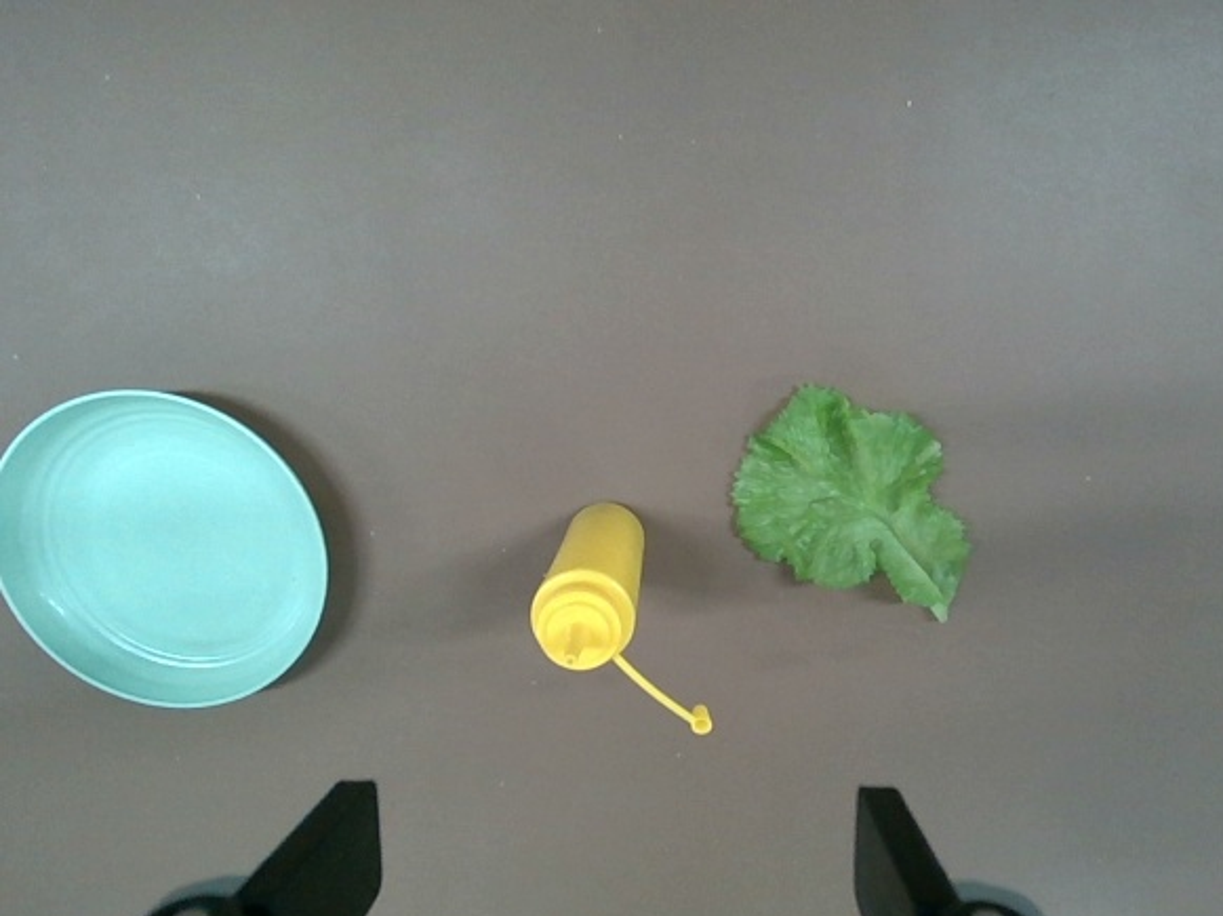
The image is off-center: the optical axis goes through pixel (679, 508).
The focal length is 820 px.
Give the position of the yellow squeeze bottle in the camera frame (x right, y up, z backward), in millimeters. (-42, -47, -355)
Estimate where the lettuce leaf is relative to the camera in 3D, returning x, y, z in millimeters with axes x right, y up, z backward. (94, 3, -492)
